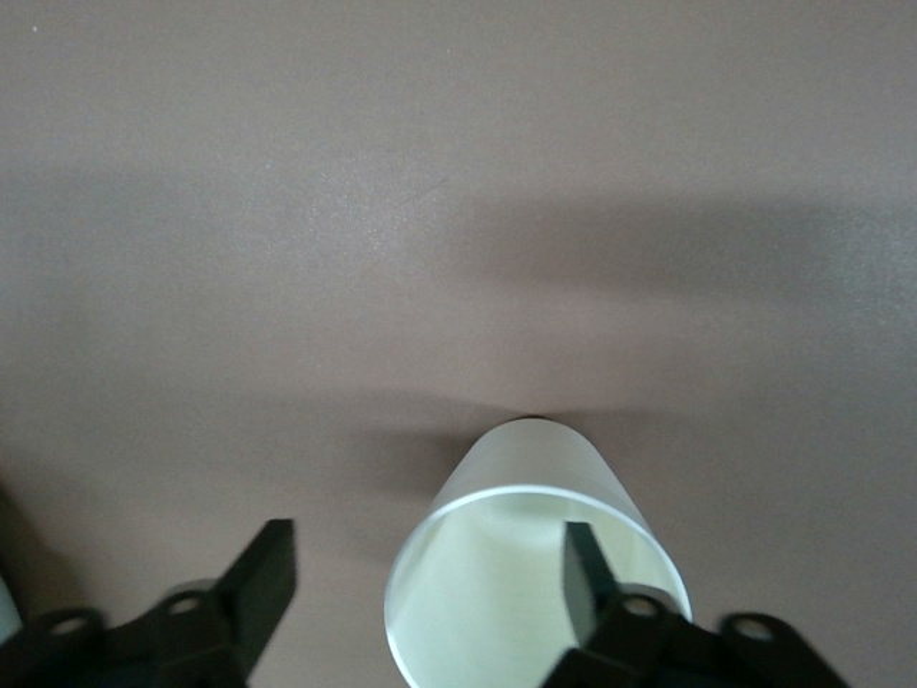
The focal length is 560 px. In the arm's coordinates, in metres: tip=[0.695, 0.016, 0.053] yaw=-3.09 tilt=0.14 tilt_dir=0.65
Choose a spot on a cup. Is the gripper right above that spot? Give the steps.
Cup: at (476, 609)
Where the gripper would land: (428, 560)
Gap right in the image: about 0.013 m
Gap up in the image: about -0.023 m
Image right, in the arm's axes = (cos(yaw), sin(yaw)) = (cos(-3.09), sin(-3.09)) = (-0.999, -0.052)
Image up, in the arm's axes = (-sin(yaw), cos(yaw)) = (0.052, -0.999)
Move = gap right * image right + gap up * image up = 0.013 * (-0.999, -0.052) + (-0.023) * (0.052, -0.999) = (-0.014, 0.022) m
Target = tip + move = (0.695, 0.016) + (-0.014, 0.022) = (0.681, 0.038) m
Length of the move = sqrt((-0.014)^2 + 0.022^2) = 0.026 m
Lined up (within 0.02 m)? 0.026 >= 0.02, so no
